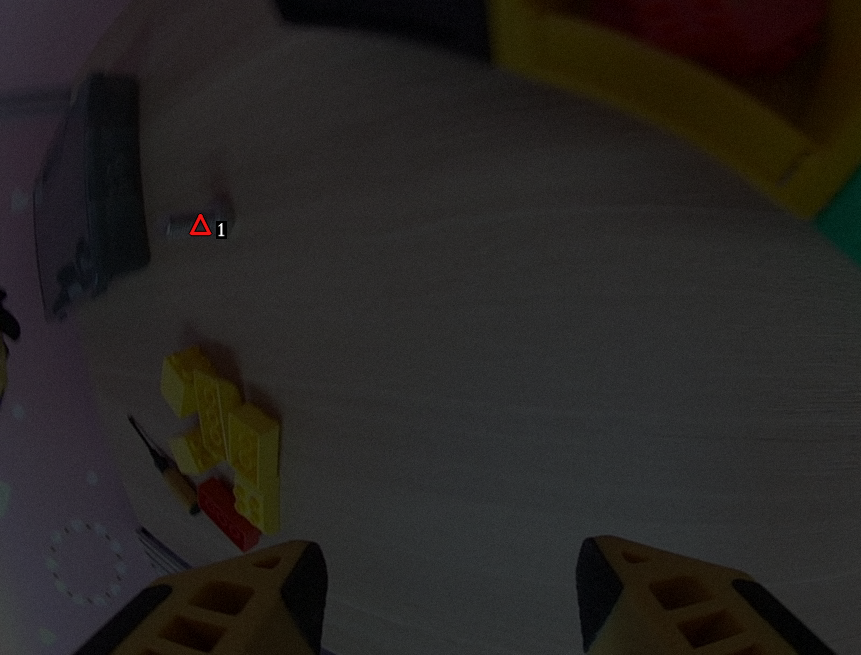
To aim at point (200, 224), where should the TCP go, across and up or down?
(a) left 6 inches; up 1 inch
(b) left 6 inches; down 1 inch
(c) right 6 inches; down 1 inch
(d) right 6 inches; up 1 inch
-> (a) left 6 inches; up 1 inch
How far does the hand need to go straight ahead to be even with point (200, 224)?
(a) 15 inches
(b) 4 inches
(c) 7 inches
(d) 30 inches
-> (c) 7 inches
